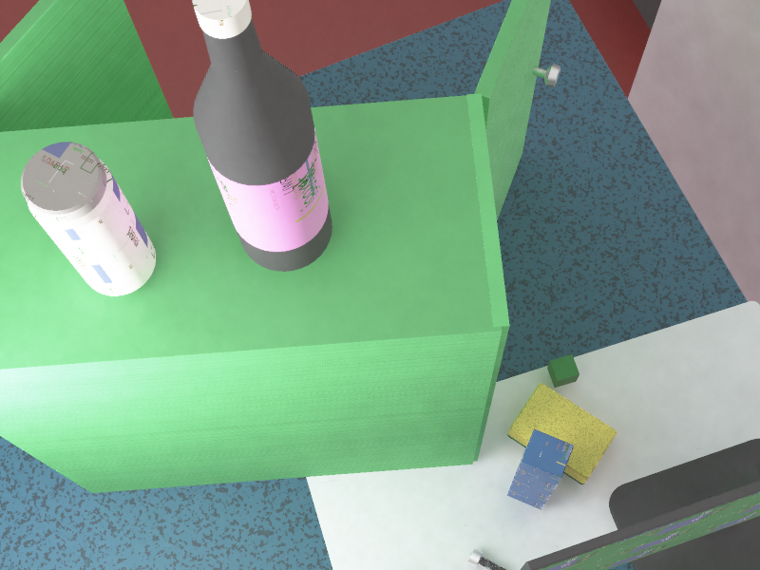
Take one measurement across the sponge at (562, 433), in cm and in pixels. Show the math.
Actual span ≈ 10.7 cm
Edge pixels: (522, 407), (599, 458)
Span in the image = √((599 − 522)² + (458 − 407)²) = 92 px
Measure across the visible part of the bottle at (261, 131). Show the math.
Actual span ≈ 7.4 cm
Edge pixels: (201, 143), (313, 122)
Span in the image = √((313 − 201)² + (143 − 122)²) = 114 px
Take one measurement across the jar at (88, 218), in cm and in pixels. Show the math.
Actual span ≈ 5.8 cm
Edge pixels: (57, 244), (122, 192)
Span in the image = √((122 − 57)² + (244 − 192)²) = 83 px
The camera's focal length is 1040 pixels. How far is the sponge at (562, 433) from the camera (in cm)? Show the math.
Depth = focal length × actual span ÷ span in the image = 1040 × 10.7 ÷ 92 = 121.0 cm
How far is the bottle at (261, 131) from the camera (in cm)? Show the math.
Depth = focal length × actual span ÷ span in the image = 1040 × 7.4 ÷ 114 = 67.5 cm
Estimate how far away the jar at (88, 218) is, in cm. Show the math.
Depth = focal length × actual span ÷ span in the image = 1040 × 5.8 ÷ 83 = 72.7 cm
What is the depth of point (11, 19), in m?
2.43
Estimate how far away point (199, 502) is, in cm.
126.4
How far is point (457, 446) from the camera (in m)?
1.18
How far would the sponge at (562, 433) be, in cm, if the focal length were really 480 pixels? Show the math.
Depth = focal length × actual span ÷ span in the image = 480 × 10.7 ÷ 92 = 55.8 cm
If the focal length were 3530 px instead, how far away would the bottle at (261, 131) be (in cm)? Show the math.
Depth = focal length × actual span ÷ span in the image = 3530 × 7.4 ÷ 114 = 229.1 cm
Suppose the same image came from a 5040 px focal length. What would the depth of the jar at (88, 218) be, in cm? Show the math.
Depth = focal length × actual span ÷ span in the image = 5040 × 5.8 ÷ 83 = 352.2 cm
